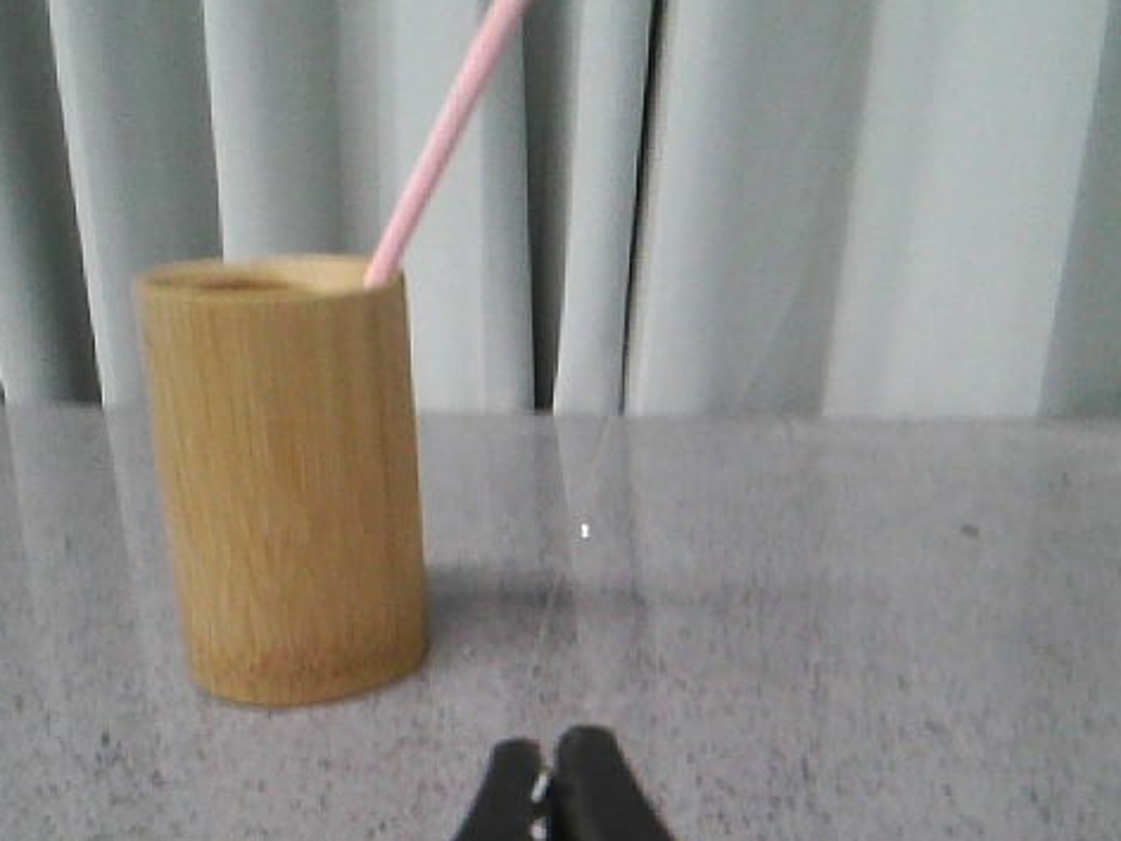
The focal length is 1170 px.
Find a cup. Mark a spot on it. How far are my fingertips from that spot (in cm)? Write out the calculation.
Where the fingertips would meet: at (575, 823), depth ~ 11.7 cm
Cup: at (281, 400), depth ~ 32.2 cm
Ahead = object depth - fingertip depth = 32.2 - 11.7 = 20.5 cm
Right of the fingertips ~ -7.6 cm
Down from the fingertips ~ -6.0 cm
Total distance = sqrt(ahead**2 + right**2 + down**2) = sqrt(20.5**2 + (-7.6)**2 + (-6.0)**2) = 22.7 cm
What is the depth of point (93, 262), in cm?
70.8
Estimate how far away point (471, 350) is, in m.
0.69
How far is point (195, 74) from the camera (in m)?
0.69
